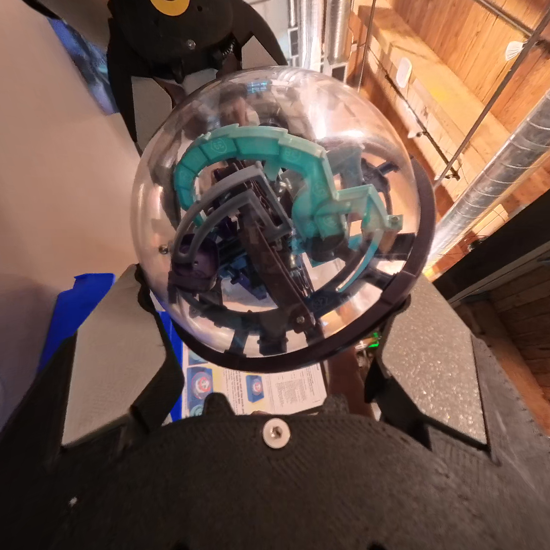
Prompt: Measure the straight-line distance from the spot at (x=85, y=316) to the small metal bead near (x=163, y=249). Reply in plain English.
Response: My estimate is 32.1cm.

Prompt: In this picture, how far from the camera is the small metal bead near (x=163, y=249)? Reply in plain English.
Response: Somewhere near 10.2cm.

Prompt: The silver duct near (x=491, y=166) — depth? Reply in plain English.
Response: It's roughly 158.6cm from the lens.

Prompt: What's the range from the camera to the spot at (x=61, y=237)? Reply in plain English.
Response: 38.2cm.

